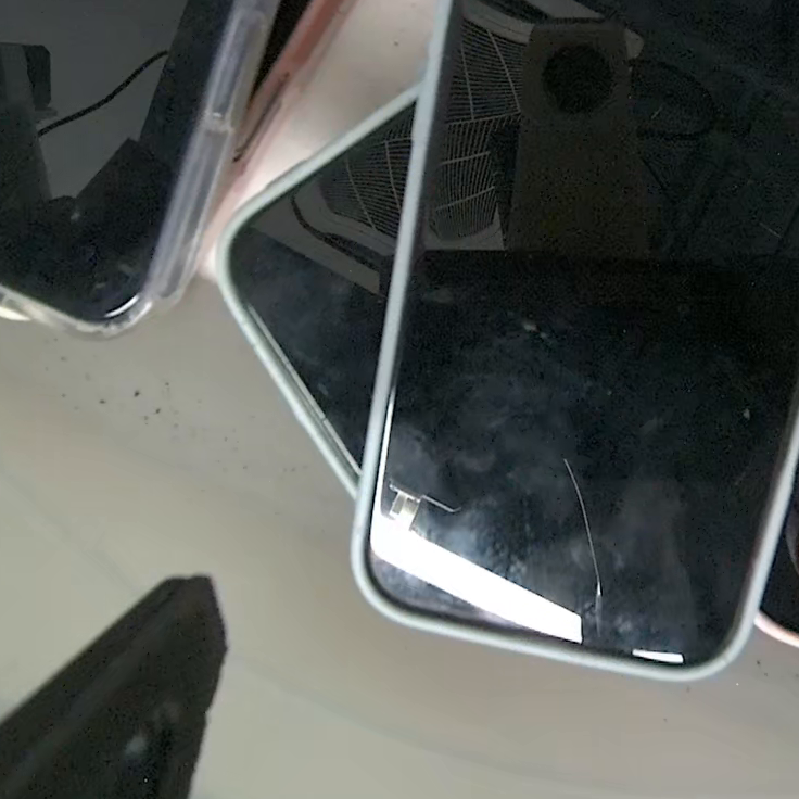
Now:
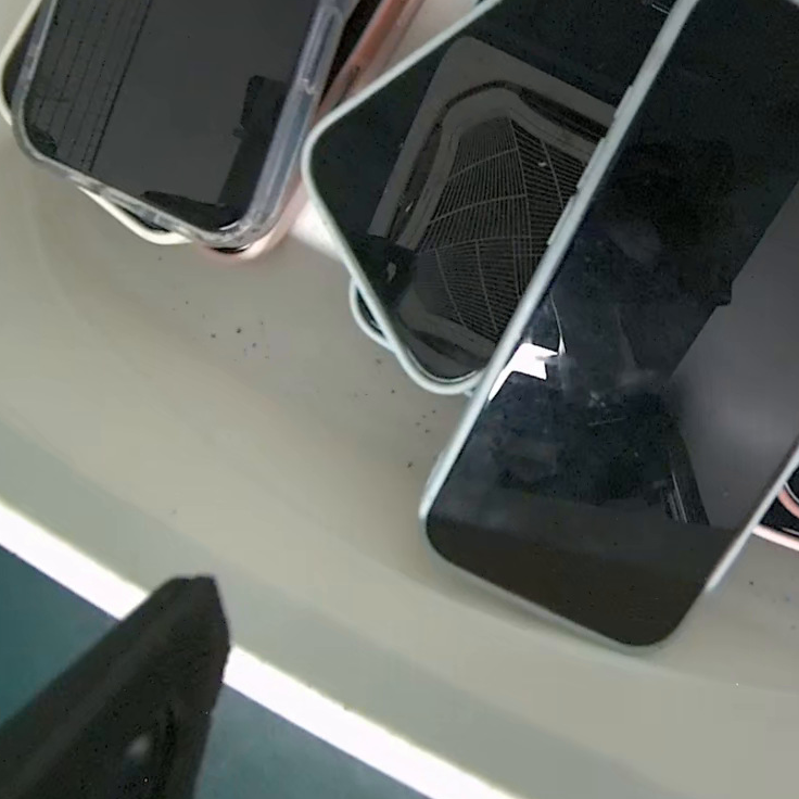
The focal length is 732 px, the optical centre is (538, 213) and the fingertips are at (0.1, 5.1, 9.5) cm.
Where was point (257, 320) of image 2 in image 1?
[160, 379]
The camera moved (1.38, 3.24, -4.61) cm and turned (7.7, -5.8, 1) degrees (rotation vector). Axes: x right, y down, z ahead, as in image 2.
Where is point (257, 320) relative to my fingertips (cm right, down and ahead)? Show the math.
In image 1: (160, 379)
Lens distortion: small
With the camera's turn undone = (160, 379) rotated by (-7.7, 5.8, -1) degrees = (240, 482)
Disparity in y = 482 - 320 = 162 px
Pixels from centre = 482 - 213 = 269 px
Depth = (focal length * move down - pixels from centre * move ahead) / disparity = (732 * 3.24 - 269 * (-4.61)) / 162 = (2371.68 - (-1240.09)) / 162 = 3611.77 / 162 = 22.3 cm
Right of the camera ~ -8.6 cm
Down from the camera ~ 3.0 cm
Offset = (right, down, depth) - fingertips = (-8.6, 3.0, 22.3) - (0.1, 5.1, 9.5) = (-8.7, -2.1, 12.8) cm
Is that point where the fingertips would close? no
